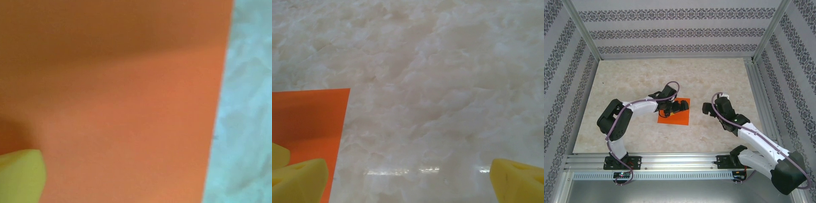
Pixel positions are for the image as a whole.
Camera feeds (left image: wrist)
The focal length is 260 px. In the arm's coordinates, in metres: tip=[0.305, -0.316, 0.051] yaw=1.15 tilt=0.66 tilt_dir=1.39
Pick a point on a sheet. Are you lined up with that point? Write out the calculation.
Sheet: pixel (97, 39)
Going straight down, the gripper lands at: (129, 124)
Gap right in the image ≈ -0.012 m
Gap up in the image ≈ 0.041 m
Image right, in the arm's axes = (cos(yaw), sin(yaw)) = (cos(1.15), sin(1.15)) = (0.408, 0.913)
Image up, in the arm's axes = (-sin(yaw), cos(yaw)) = (-0.913, 0.408)
Move = gap right × image right + gap up × image up = -0.012 × (0.408, 0.913) + 0.041 × (-0.913, 0.408) = (-0.042, 0.006) m
Goal = tip + move = (0.305, -0.316) + (-0.042, 0.006) = (0.263, -0.310) m
Length of the move = √((-0.042)² + 0.006²) = 0.042 m
Lined up (within 0.02 m)? 0.042 ≥ 0.02, so no
